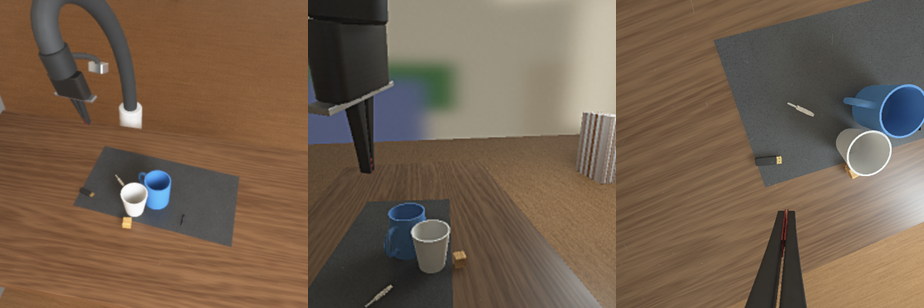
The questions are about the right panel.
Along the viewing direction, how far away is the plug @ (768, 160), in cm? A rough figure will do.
Around 37 cm

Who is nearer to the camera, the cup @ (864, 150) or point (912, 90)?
Point (912, 90)

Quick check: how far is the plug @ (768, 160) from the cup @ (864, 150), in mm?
Around 180 mm

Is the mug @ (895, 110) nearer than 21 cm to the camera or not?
No

